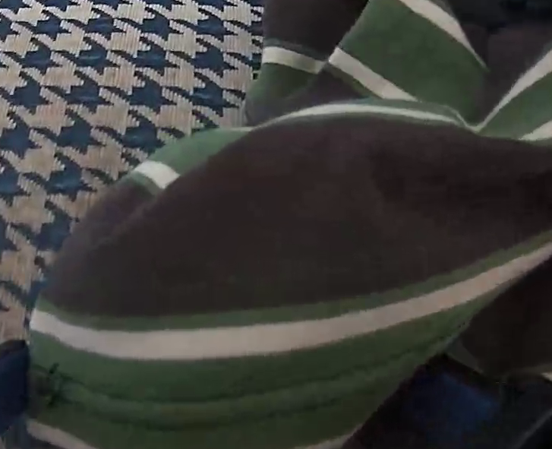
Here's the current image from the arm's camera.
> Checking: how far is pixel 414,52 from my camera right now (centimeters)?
Pixel 414,52 sits about 15 centimeters away.
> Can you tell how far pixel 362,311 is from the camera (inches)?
4 inches from the camera.
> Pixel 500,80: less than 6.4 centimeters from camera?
No.
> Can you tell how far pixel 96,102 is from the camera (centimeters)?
Close to 21 centimeters.
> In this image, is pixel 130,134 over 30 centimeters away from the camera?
No.
